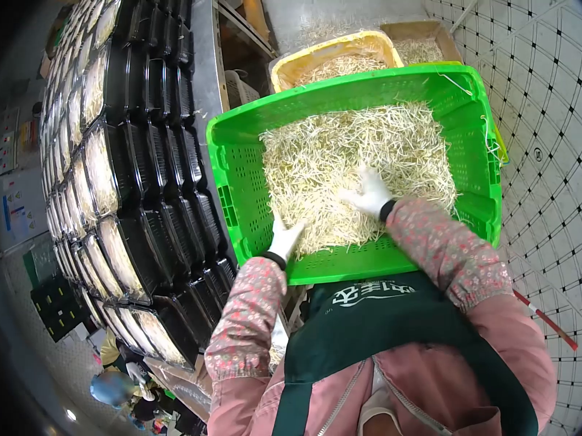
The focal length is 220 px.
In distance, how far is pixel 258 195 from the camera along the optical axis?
0.580 meters

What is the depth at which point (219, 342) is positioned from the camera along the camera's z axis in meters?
0.316

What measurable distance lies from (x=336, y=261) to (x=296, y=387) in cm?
33.7

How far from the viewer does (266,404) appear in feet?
0.608

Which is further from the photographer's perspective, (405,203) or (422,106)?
(422,106)

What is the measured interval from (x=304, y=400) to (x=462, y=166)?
0.549m

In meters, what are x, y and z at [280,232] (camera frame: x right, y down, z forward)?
(-0.024, 0.035, 0.530)

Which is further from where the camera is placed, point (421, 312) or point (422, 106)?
point (422, 106)

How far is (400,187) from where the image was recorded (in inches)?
22.26

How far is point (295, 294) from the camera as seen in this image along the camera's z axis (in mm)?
906

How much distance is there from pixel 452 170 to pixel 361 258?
1.138ft

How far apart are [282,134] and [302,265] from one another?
1.181 feet

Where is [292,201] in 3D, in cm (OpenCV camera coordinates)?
(0.4, -4.4, 58.5)

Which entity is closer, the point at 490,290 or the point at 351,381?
the point at 351,381

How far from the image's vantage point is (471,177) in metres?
0.368

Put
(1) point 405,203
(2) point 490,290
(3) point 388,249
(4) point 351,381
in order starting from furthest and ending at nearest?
(3) point 388,249, (1) point 405,203, (2) point 490,290, (4) point 351,381

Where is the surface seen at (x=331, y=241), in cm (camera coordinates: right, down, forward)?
(10.6, 6.2, 58.9)

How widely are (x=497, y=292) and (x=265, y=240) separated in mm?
514

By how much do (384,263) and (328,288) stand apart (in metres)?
0.130

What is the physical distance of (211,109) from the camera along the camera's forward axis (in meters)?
0.521

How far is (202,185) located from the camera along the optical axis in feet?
1.894

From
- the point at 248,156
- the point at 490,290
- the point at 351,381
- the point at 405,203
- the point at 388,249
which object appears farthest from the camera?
the point at 248,156

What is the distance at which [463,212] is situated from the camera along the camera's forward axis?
0.443 metres
